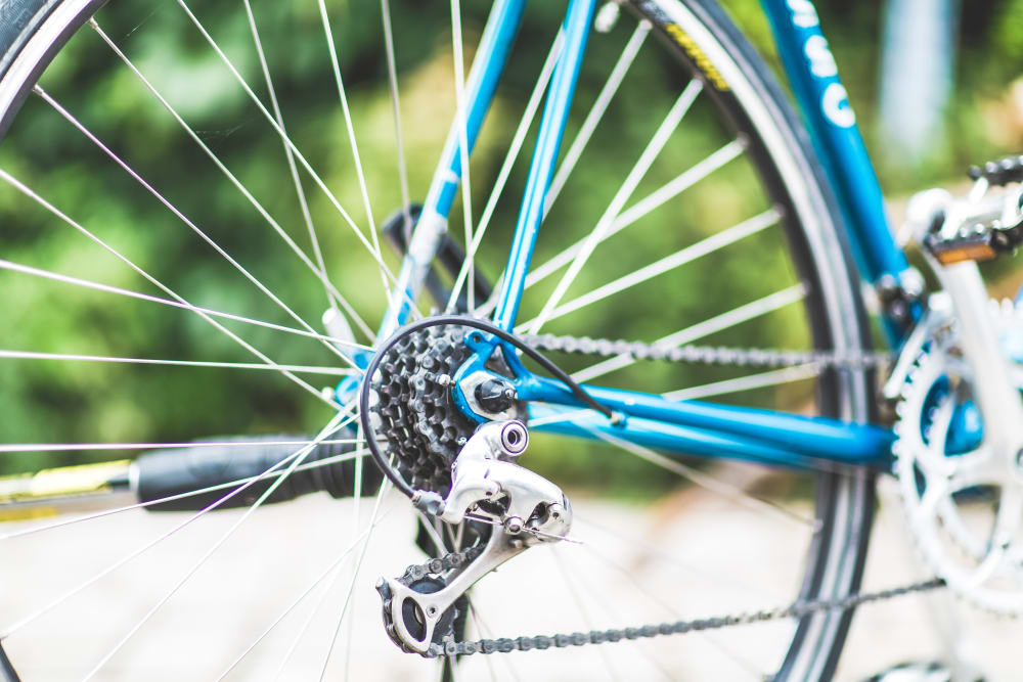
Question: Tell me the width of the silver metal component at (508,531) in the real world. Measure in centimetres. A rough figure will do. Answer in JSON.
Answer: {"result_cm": 6}

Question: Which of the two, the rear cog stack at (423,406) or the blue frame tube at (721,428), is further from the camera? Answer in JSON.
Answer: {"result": "blue frame tube"}

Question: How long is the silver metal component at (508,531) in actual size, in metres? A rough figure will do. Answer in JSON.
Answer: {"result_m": 0.16}

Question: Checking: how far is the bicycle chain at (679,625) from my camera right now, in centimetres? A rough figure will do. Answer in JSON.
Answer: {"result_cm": 105}

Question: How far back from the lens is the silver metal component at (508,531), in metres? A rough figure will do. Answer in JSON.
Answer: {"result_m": 0.91}

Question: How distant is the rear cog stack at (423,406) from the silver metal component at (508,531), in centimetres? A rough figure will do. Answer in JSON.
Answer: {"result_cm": 10}

